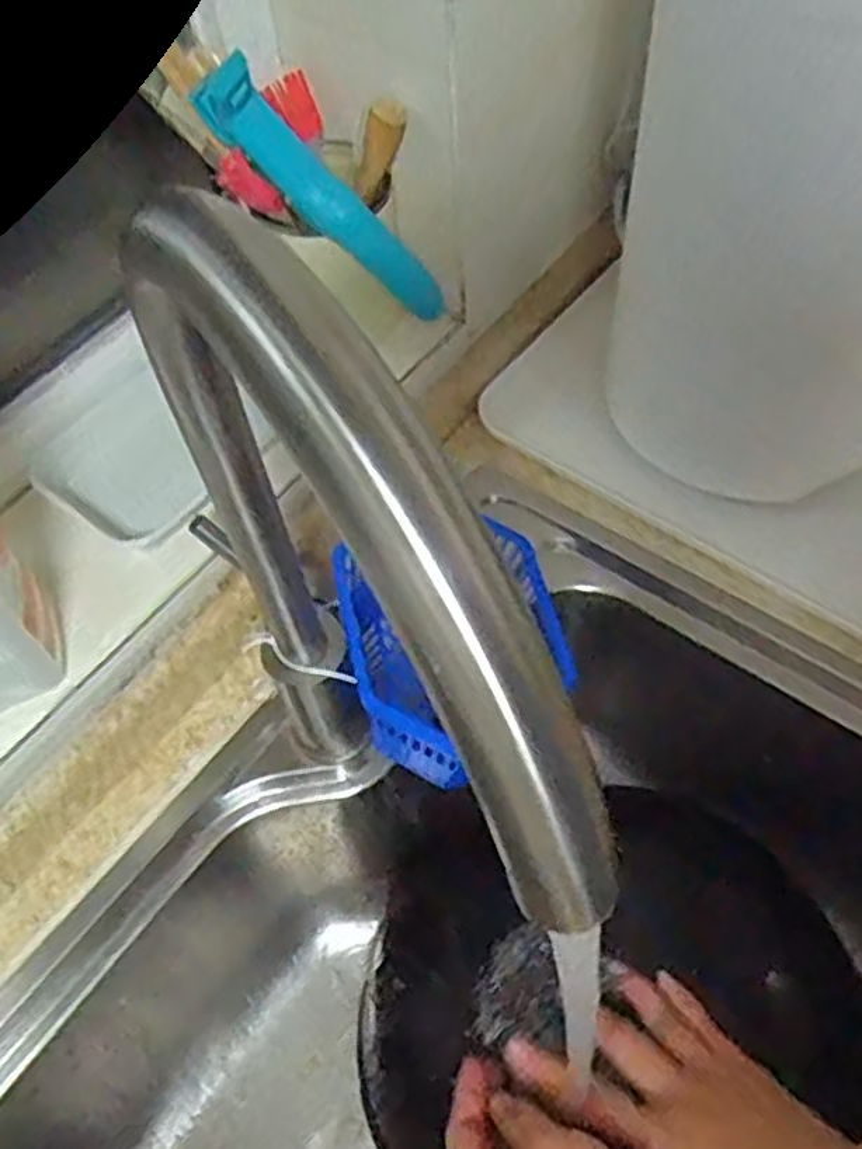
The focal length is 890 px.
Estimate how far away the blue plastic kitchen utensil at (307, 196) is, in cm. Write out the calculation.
Edge pixels: (209, 71), (425, 320)
True size ≈ 19.0 cm
Apparent size = √((425 - 209)² + (320 - 71)²) = 330 px
Distance = focal length × true size / apparent size = 890 × 19.0 / 330 = 51.2 cm
